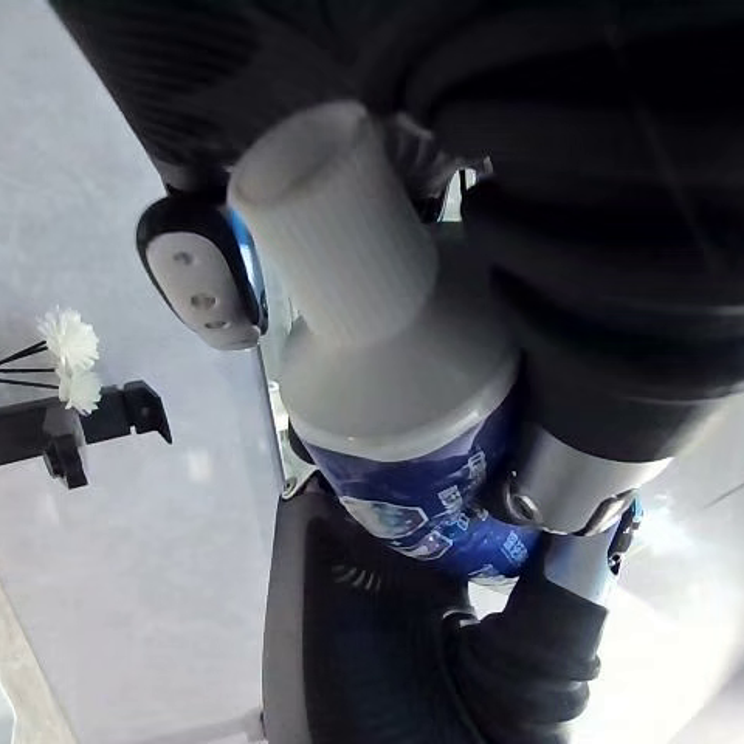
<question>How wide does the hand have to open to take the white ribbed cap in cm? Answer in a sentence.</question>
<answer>The real-world width of the white ribbed cap is close to 2.3 centimetres.</answer>
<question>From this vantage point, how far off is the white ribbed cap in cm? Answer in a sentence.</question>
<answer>Judging by eye, the white ribbed cap is 6.6 centimetres from the camera.</answer>
